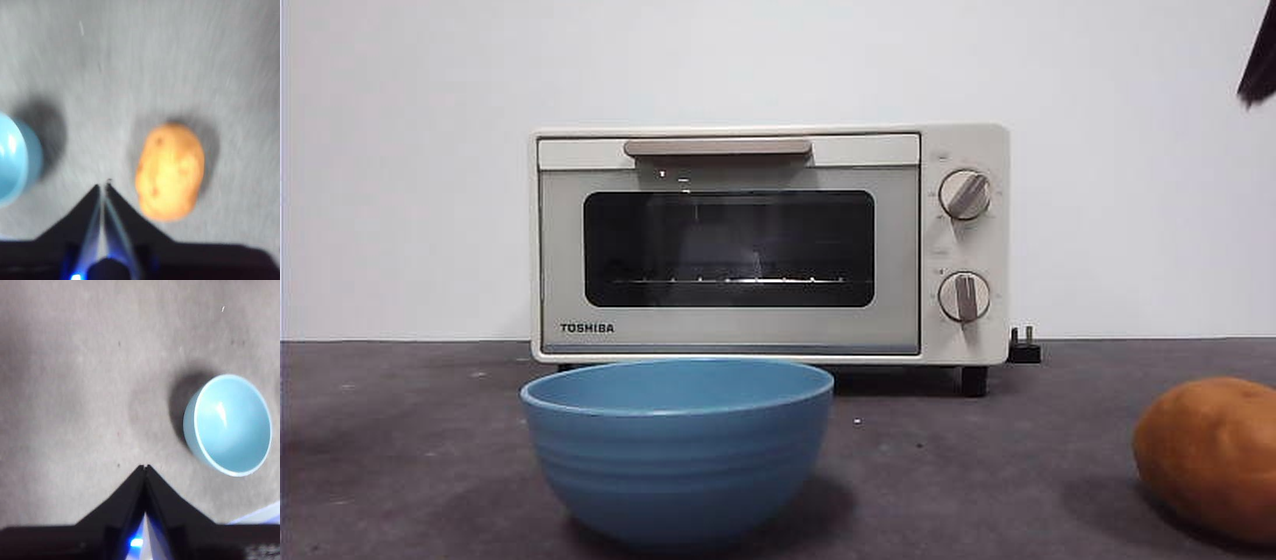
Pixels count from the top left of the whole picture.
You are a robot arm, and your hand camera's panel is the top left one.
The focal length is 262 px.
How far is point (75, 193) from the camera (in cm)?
34.8
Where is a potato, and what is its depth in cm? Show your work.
Position in the image: (170, 171)
Endpoints: (157, 220), (182, 125)
Size in pixels = sqrt((182 - 157)^2 + (220 - 125)^2) = 98 px
True size: about 9.5 cm
Depth = focal length * true size / size in pixels = 262 * 9.5 / 98 = 25.4 cm
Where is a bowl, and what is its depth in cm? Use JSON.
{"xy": [1, 158], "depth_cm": 40.2}
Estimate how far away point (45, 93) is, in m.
0.38
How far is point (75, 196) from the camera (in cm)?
34.8
